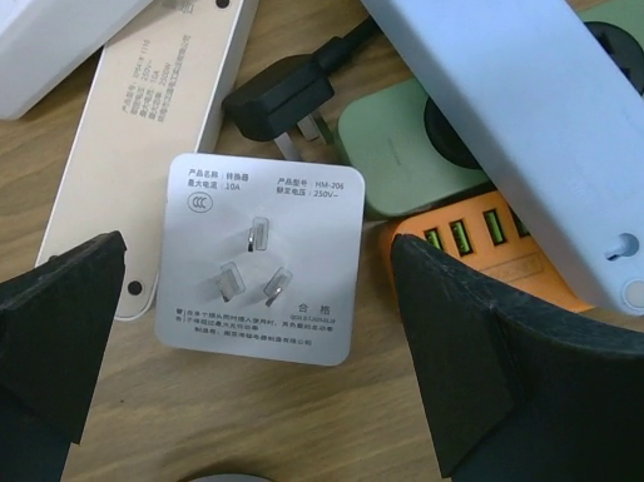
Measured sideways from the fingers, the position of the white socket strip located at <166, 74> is 3.5 cm left.
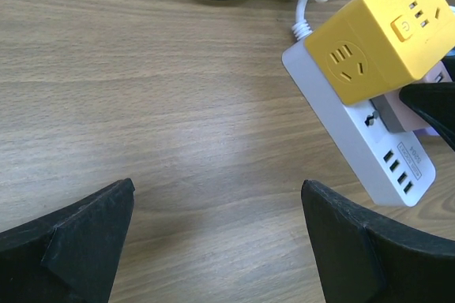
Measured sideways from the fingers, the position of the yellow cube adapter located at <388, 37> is 9.2 cm right.
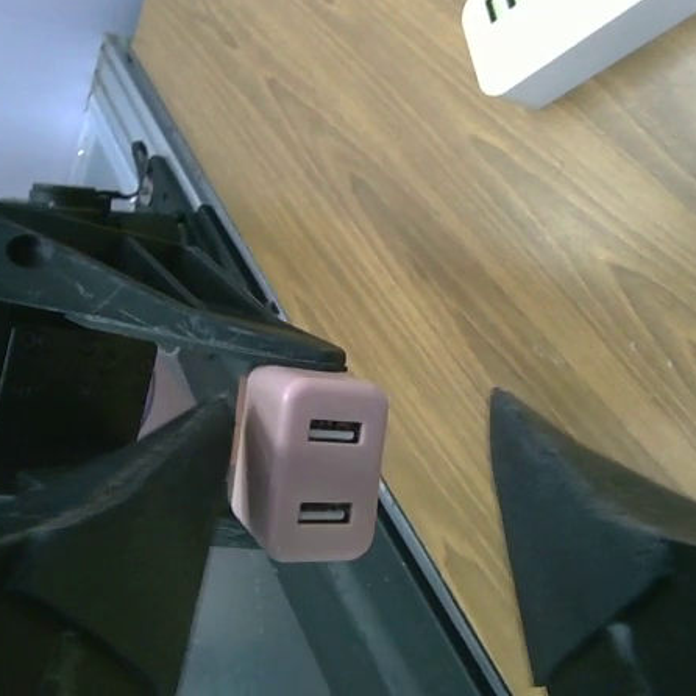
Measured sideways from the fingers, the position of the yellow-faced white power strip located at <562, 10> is 7.6 cm right.
